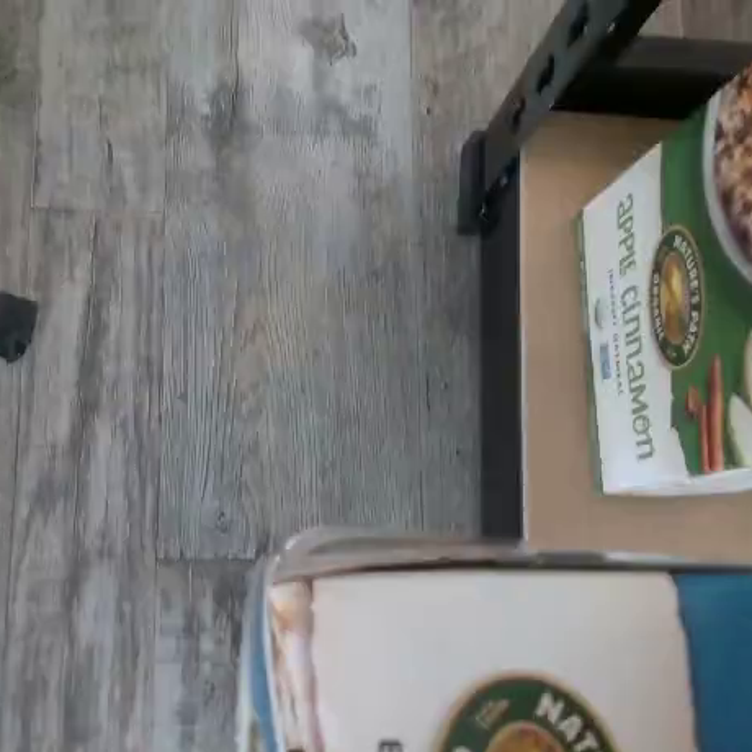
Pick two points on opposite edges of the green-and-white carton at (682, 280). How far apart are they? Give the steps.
True size ≈ 13.0 cm
Opposite edges: (682, 125), (682, 492)
Size in pixels = 492 - 125 = 367 px
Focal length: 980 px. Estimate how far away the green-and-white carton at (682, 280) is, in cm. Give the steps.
Distance from the camera = focal length × true size / size in pixels = 980 × 13.0 / 367 = 34.7 cm
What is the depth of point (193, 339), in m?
0.500
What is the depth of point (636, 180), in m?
0.375
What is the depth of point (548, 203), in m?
0.439
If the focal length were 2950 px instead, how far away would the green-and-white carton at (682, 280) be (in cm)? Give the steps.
Distance from the camera = focal length × true size / size in pixels = 2950 × 13.0 / 367 = 104.5 cm
